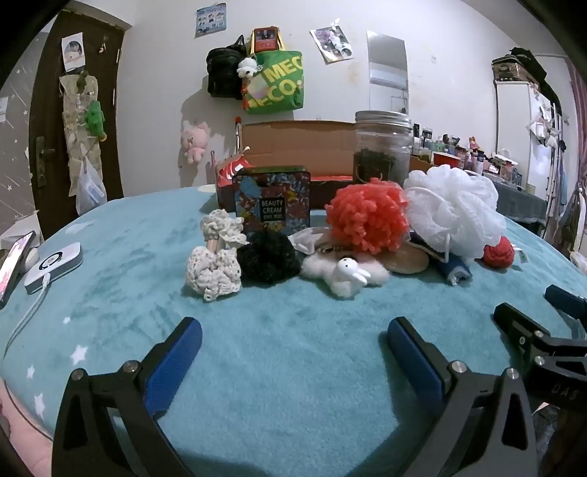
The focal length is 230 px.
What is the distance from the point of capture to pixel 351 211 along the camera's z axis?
0.135m

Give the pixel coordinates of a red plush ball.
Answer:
(498,251)

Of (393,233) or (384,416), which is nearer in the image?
(384,416)

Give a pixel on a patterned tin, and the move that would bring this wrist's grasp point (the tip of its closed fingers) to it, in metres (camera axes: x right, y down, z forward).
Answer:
[272, 200], offset (-0.019, -0.082, 0.060)

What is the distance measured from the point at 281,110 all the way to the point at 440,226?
3.901 feet

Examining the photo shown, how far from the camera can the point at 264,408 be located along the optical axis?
0.244ft

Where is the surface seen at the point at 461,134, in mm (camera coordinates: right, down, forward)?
(1284, -926, 1180)

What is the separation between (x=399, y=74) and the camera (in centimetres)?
100.0

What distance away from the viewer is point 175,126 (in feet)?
3.629

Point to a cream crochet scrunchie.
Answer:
(215, 270)

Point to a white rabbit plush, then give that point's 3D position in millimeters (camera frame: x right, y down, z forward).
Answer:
(347, 275), at (32, 13, 132)

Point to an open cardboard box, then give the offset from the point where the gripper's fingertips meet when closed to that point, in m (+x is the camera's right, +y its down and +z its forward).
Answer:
(294, 147), offset (0.001, -0.283, 0.348)

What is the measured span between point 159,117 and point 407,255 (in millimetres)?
1581

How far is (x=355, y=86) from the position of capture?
41.75 inches

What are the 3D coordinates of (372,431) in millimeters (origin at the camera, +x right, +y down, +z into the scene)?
(30, 68, 63)

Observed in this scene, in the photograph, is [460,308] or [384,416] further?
[460,308]

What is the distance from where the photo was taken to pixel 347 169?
0.510 m

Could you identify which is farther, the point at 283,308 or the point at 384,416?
the point at 283,308

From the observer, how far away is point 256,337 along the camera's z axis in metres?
0.109

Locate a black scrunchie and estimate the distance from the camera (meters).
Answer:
(268,262), 0.141 meters

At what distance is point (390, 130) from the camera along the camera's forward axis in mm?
160

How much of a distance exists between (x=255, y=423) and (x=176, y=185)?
1.539 m

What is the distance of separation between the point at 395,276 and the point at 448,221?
5.8 centimetres
